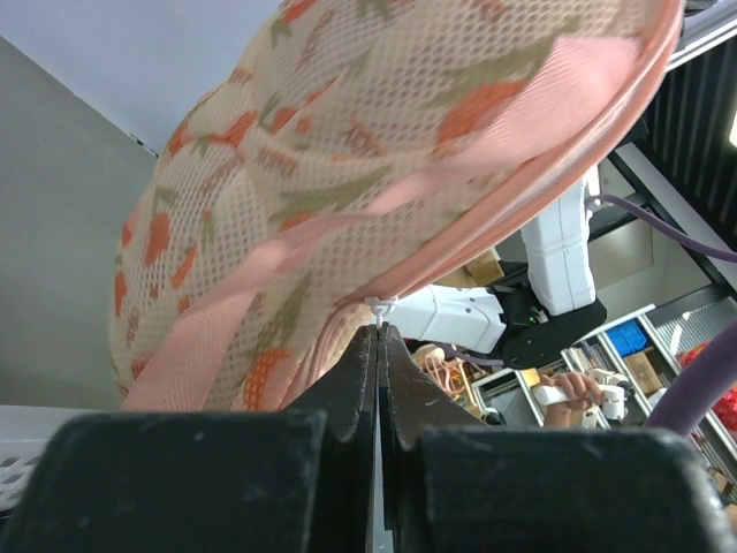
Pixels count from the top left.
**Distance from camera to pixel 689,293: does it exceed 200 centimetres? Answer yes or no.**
Yes.

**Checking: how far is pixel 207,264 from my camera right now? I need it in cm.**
Approx. 17.7 centimetres.

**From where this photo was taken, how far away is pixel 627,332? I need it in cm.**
Approx. 335.2 centimetres.

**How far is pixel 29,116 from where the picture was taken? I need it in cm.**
Approx. 40.6 centimetres.

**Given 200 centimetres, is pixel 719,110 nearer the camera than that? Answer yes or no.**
No.

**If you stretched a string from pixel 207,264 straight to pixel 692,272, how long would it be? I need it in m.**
Approx. 4.481 metres.

